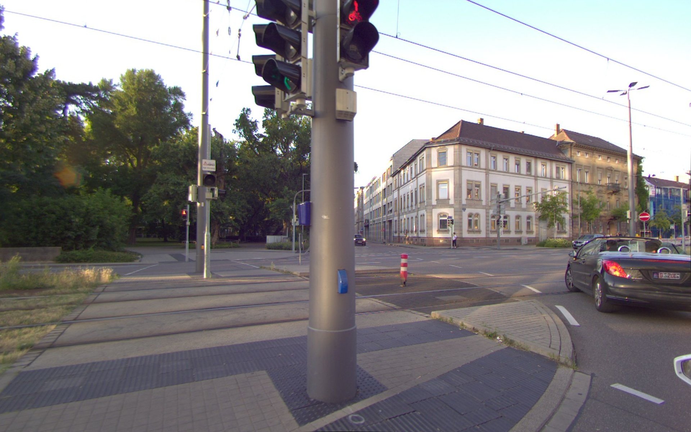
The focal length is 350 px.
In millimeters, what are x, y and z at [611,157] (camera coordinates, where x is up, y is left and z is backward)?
(10085, -45034, -60537)

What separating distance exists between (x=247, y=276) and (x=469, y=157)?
38807mm

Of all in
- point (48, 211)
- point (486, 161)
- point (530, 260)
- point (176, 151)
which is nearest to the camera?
point (530, 260)

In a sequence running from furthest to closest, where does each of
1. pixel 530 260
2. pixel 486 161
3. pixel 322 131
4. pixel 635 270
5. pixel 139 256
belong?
pixel 486 161, pixel 139 256, pixel 530 260, pixel 635 270, pixel 322 131

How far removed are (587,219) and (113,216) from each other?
5490 cm

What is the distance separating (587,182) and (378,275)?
5971 centimetres

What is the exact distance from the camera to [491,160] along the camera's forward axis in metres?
46.5

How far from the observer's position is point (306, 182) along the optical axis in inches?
119

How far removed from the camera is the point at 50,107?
1138 cm

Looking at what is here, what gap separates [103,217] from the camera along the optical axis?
864 inches

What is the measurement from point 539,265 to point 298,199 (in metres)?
14.3

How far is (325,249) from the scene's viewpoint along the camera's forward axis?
9.69 ft

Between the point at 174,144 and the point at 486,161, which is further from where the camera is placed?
the point at 486,161

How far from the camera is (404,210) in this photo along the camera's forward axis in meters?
56.7

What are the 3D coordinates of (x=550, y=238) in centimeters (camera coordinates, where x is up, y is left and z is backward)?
(-235, -2492, -4353)

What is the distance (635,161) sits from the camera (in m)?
64.3

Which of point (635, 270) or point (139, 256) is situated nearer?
point (635, 270)

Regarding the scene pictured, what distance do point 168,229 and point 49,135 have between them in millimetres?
66766

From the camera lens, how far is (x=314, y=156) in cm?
298

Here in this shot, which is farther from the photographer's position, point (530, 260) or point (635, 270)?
point (530, 260)

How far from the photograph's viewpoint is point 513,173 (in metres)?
47.8

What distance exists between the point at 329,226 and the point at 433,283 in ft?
22.4

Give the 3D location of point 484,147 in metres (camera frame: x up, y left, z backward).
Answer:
(8.64, -17.19, -44.73)
